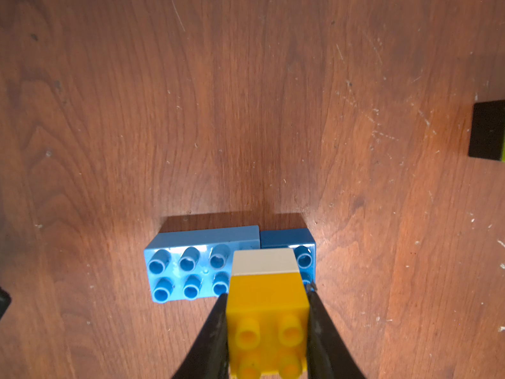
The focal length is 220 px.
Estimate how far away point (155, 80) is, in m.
0.115
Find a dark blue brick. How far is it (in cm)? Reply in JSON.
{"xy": [286, 237], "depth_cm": 13.1}
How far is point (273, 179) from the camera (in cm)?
13.3
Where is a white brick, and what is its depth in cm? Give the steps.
Location: (262, 262)
Endpoints: (232, 263), (296, 259)
Apparent span = sqrt((296 - 232)^2 + (263 - 259)^2) = 64 px
Physical span ≈ 2.9 cm
Depth = focal length * physical span / apparent span = 220 * 2.9 / 64 = 10.0 cm
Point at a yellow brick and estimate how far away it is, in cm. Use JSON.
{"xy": [265, 326], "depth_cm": 7.6}
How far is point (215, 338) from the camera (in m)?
0.070
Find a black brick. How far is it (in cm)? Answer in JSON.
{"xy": [488, 131], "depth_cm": 12.9}
